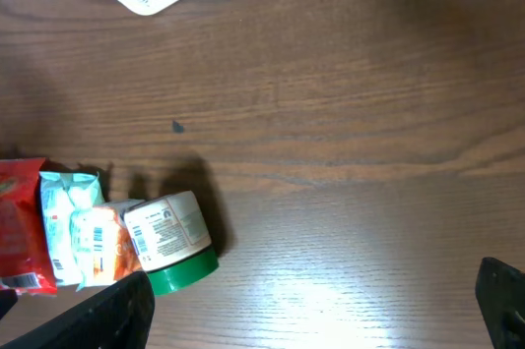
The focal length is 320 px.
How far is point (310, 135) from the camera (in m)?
0.319
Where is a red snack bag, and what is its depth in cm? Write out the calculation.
Location: (24, 270)
Endpoints: (25, 159), (25, 291)
Span in the image = 291 - 159 = 132 px
Actual span ≈ 14.8 cm
Distance from the camera = focal length * actual span / span in the image = 320 * 14.8 / 132 = 35.9 cm
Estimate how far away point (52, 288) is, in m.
0.361
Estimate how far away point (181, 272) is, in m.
0.283
